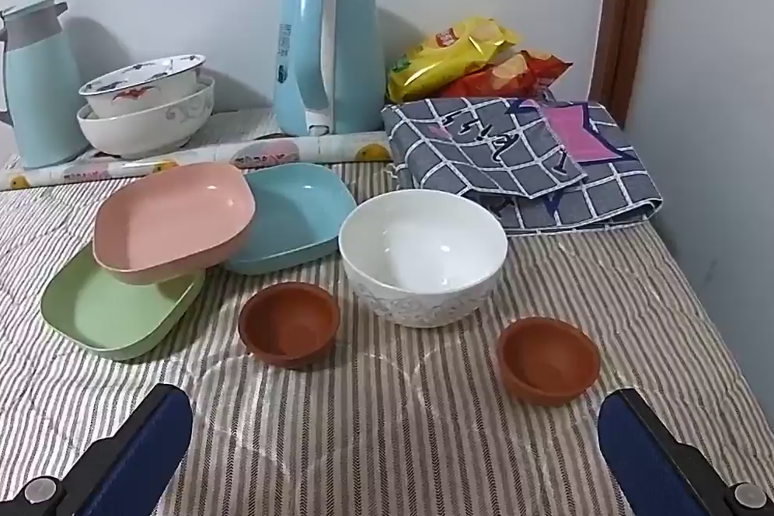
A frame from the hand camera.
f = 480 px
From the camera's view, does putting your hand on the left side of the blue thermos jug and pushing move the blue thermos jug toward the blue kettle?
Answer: yes
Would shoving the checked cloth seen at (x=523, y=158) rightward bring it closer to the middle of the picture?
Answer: no
